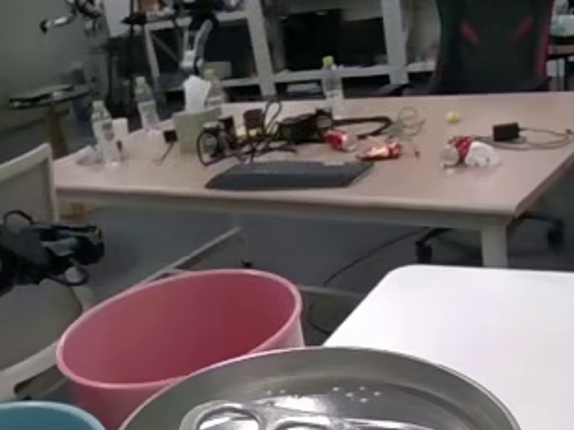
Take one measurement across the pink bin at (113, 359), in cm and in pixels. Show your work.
Actual size: about 16.1 cm
Edges: (72, 383), (288, 284)
Size in the image = sqrt((288 - 72)^2 + (383 - 284)^2) = 238 px
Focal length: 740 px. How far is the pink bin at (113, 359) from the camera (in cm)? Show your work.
Depth = focal length * actual size / size in the image = 740 * 16.1 / 238 = 50.1 cm
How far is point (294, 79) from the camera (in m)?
7.40
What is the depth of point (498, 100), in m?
2.40
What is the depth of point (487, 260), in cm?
162.0
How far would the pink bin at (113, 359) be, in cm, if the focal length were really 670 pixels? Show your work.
Depth = focal length * actual size / size in the image = 670 * 16.1 / 238 = 45.3 cm
